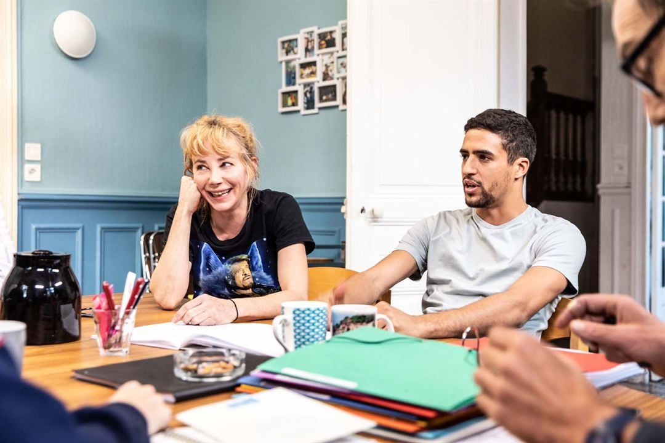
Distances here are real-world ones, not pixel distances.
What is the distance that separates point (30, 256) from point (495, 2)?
2727 mm

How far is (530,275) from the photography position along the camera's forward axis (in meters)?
1.69

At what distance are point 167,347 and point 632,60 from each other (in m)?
0.91

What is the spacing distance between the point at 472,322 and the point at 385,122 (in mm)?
1860

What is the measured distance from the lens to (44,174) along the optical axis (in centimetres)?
388

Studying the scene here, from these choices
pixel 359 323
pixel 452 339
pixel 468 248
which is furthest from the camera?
pixel 468 248

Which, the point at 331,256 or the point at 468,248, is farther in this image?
the point at 331,256

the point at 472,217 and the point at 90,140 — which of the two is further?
the point at 90,140

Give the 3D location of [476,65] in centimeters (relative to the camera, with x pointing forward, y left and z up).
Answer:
(332, -71, 77)

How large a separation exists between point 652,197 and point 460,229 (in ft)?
7.95

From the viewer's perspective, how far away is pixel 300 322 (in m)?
1.09

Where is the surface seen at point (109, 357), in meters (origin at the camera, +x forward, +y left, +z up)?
(1.16, 0.38, -0.23)

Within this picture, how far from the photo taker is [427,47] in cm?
327

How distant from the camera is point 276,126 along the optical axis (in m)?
4.38

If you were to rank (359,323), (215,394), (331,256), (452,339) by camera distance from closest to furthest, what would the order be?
(215,394), (359,323), (452,339), (331,256)

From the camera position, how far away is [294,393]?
33.2 inches

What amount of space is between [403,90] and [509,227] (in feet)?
4.94

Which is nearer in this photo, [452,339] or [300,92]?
[452,339]

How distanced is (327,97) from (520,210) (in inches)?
91.1

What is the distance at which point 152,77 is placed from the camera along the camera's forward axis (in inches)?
176

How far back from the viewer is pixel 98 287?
4.11m

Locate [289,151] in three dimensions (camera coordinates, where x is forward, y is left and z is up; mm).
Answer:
(4312, 277, 446)

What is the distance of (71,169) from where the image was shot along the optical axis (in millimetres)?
4008
